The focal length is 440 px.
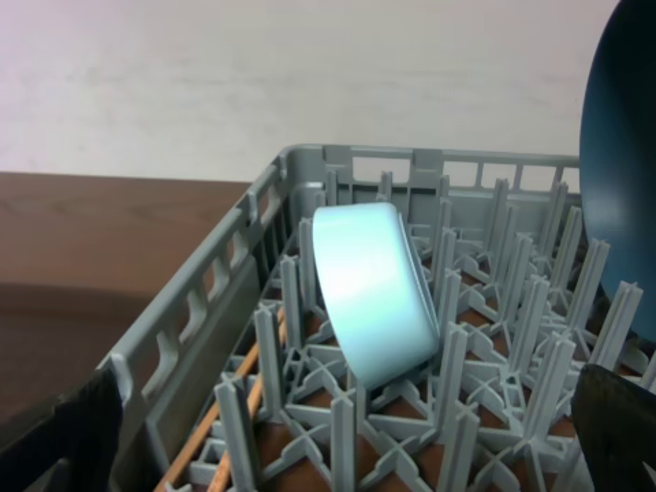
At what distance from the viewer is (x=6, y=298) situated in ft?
1.334

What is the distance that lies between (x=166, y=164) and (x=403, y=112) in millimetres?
351

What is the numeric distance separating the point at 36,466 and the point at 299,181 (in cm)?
41.9

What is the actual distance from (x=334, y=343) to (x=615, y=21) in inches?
11.37

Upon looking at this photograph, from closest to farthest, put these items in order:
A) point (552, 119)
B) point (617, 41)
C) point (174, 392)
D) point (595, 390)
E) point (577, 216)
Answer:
point (595, 390)
point (174, 392)
point (617, 41)
point (577, 216)
point (552, 119)

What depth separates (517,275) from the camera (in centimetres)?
35.8

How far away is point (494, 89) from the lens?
535 mm

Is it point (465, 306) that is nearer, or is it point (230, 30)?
point (465, 306)

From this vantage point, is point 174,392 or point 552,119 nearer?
point 174,392

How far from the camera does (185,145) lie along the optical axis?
2.100ft

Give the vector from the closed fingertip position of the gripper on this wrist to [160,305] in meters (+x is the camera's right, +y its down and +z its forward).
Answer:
(-0.094, -0.002, 0.149)

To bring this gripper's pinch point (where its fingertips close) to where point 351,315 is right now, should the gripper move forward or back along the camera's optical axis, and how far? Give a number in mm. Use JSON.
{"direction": "forward", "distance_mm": 134}

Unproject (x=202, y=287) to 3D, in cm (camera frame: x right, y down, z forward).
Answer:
(-7.8, 2.6, 28.4)

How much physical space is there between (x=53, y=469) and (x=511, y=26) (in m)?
0.577

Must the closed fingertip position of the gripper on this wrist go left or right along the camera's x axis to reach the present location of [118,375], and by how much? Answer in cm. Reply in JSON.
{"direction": "left", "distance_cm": 9.9}

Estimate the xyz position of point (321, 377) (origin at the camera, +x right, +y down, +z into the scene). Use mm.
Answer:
(-4, 91, 307)

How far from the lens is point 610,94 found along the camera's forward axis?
0.306 meters

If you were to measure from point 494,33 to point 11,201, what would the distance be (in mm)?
643

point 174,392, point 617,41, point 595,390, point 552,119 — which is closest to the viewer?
point 595,390

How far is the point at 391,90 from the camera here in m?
0.556

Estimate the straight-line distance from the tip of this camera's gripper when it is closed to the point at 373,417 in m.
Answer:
0.188

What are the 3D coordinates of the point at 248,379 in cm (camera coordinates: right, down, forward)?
(-5.3, 8.9, 29.9)

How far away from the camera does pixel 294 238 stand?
0.462m

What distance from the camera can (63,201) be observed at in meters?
0.590

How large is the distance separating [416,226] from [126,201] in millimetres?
378

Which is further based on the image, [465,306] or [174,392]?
[465,306]

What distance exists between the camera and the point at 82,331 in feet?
1.209
